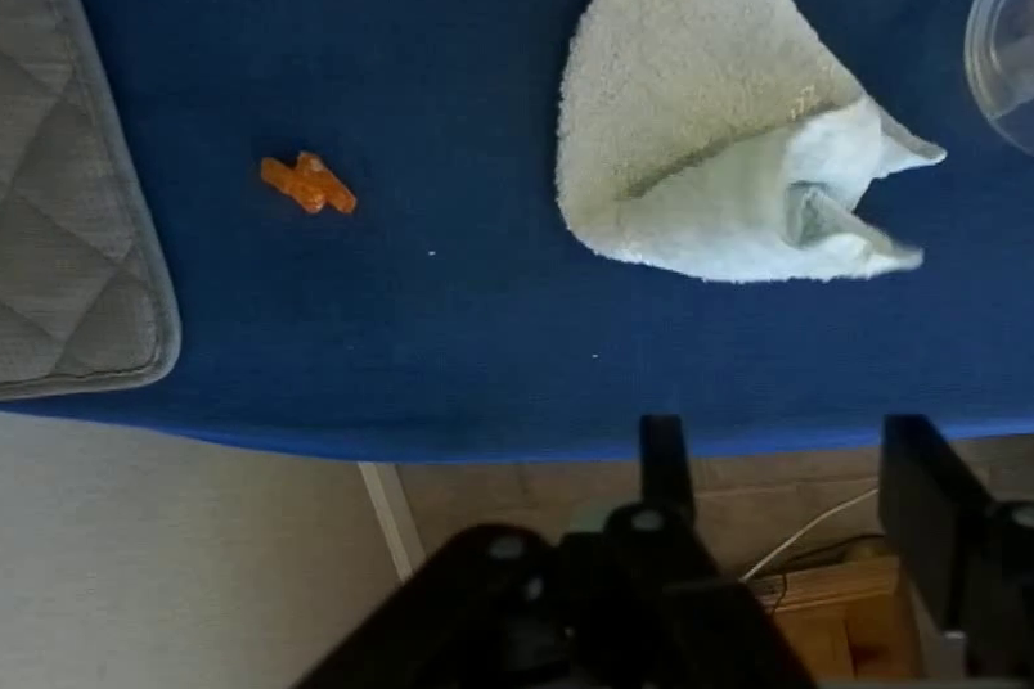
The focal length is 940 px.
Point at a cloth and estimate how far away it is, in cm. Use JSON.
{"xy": [710, 93], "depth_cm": 37.2}
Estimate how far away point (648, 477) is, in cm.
14.1
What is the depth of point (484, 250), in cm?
41.5
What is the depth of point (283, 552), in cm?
121.0
